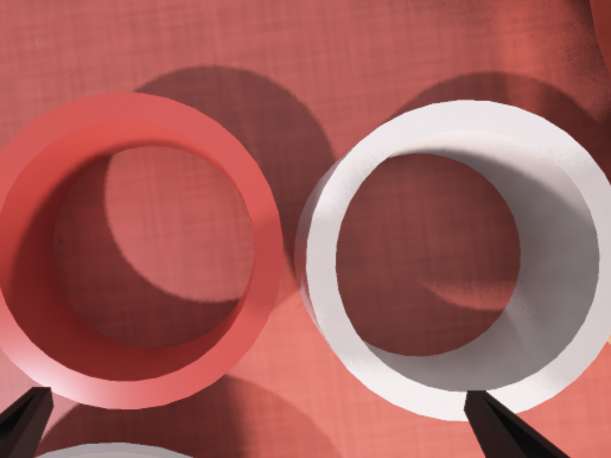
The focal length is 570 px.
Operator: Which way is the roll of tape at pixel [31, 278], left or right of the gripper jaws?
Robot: Should be left.
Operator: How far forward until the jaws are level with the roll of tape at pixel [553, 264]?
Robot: The roll of tape at pixel [553, 264] is 8.0 centimetres ahead.
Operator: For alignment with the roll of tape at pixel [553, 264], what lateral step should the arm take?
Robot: 10.0 centimetres to the right, more or less.
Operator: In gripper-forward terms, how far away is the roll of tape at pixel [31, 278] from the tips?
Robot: About 8.0 centimetres.
